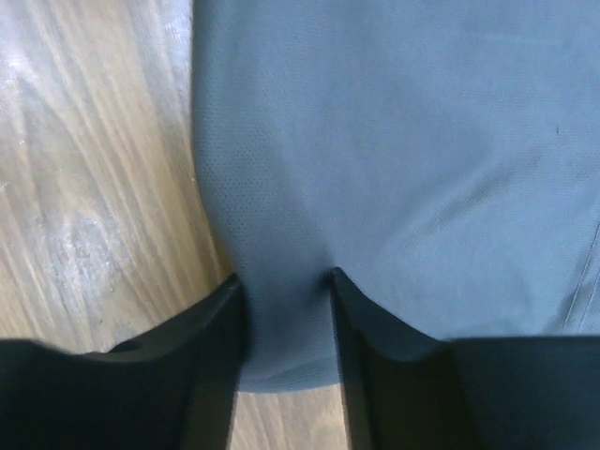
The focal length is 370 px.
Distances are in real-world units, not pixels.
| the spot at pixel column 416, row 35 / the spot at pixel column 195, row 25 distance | 8.2 centimeters |
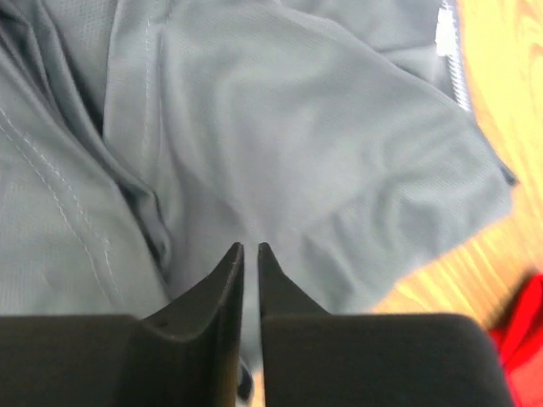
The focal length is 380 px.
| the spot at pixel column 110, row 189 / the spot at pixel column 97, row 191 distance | 0.5 centimeters |
